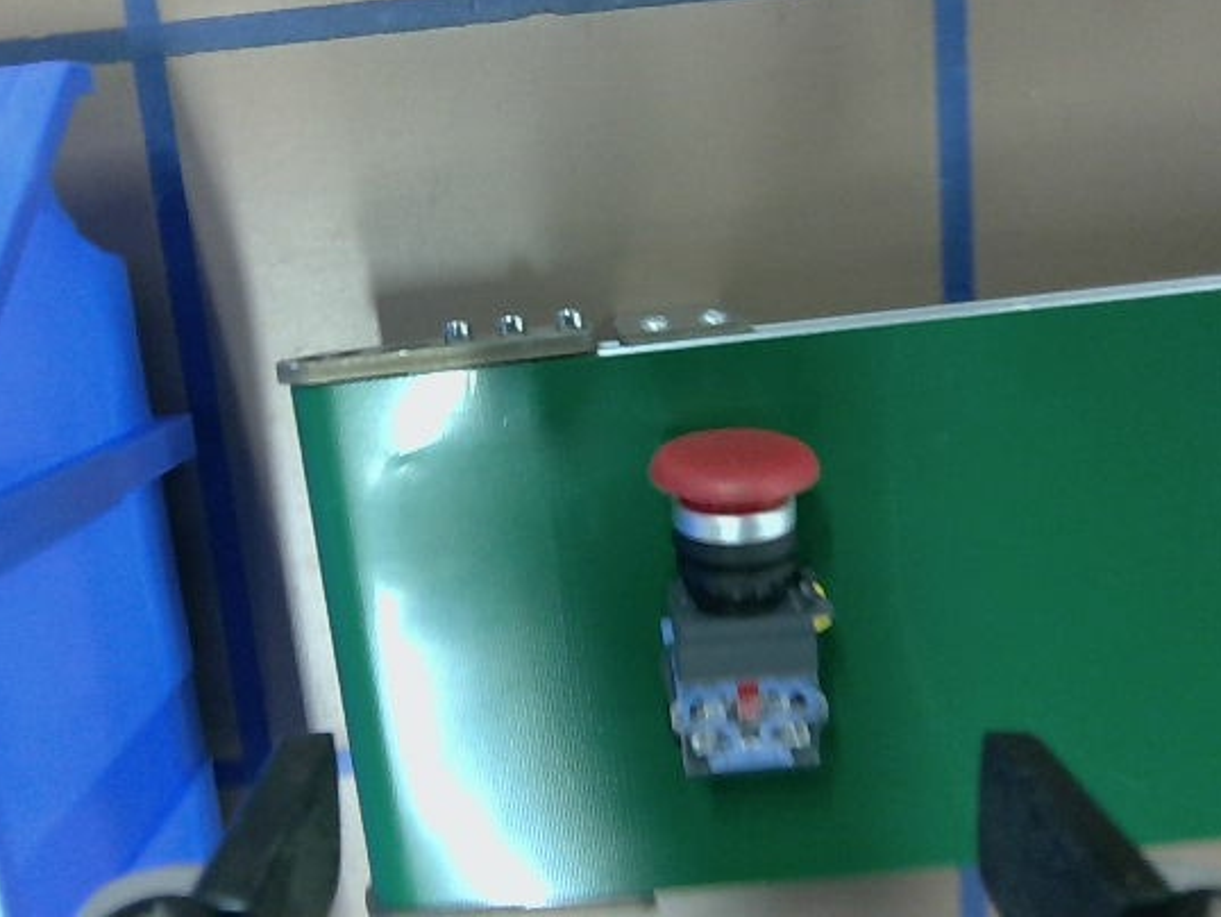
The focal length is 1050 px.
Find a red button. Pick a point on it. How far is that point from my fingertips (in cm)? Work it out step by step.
Where the fingertips would meet: at (668, 754), depth ≈ 16.0 cm
Red button: at (729, 473), depth ≈ 25.3 cm
Ahead = object depth − fingertip depth = 25.3 − 16.0 = 9.3 cm
Right of the fingertips ≈ 2.2 cm
Down from the fingertips ≈ -3.4 cm
Total distance = √(ahead² + right² + down²) = √(9.3² + 2.2² + (-3.4)²) = 10.1 cm
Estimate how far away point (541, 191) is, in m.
0.323
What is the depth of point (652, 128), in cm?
32.0
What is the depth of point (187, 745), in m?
0.334
